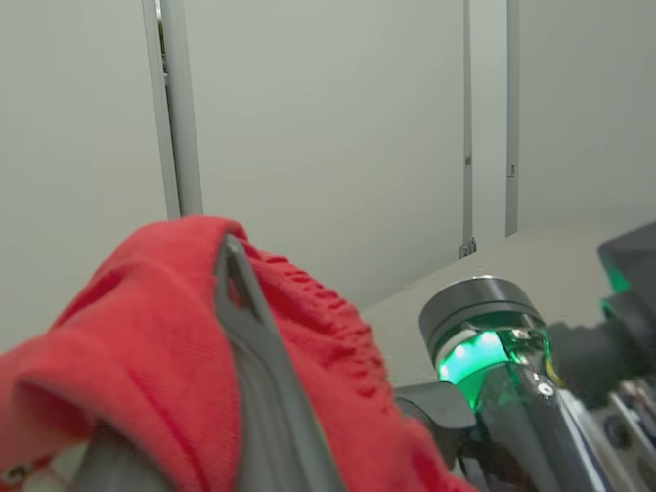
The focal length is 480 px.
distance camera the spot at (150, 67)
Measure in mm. 707 millimeters
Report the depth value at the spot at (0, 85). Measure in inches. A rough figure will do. 21 inches
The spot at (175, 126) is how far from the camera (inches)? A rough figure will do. 30 inches
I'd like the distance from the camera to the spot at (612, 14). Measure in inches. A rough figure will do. 47 inches
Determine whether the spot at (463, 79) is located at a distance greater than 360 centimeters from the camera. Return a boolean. false
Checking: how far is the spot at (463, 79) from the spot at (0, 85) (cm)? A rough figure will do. 130 centimeters
